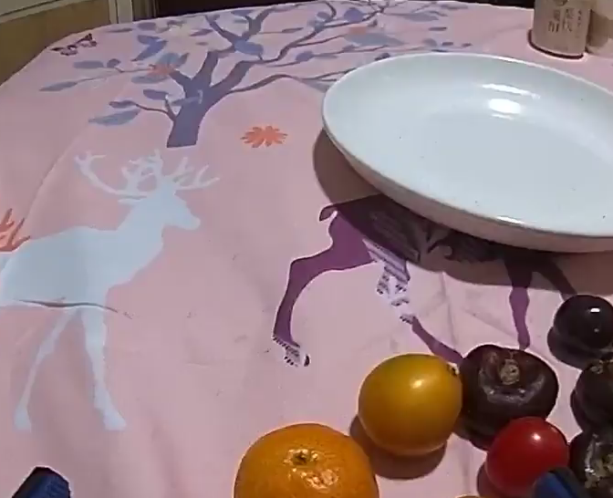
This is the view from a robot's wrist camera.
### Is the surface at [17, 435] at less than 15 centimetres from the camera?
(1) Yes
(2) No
(2)

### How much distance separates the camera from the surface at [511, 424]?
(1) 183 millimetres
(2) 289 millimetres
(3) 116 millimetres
(1)

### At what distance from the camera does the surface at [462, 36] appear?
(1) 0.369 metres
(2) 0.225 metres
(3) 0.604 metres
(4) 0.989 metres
(3)

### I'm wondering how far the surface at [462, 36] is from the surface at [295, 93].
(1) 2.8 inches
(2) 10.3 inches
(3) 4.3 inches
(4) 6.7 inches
(2)

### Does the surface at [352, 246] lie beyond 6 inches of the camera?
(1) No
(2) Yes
(2)

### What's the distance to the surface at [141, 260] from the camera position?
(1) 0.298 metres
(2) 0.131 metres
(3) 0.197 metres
(1)

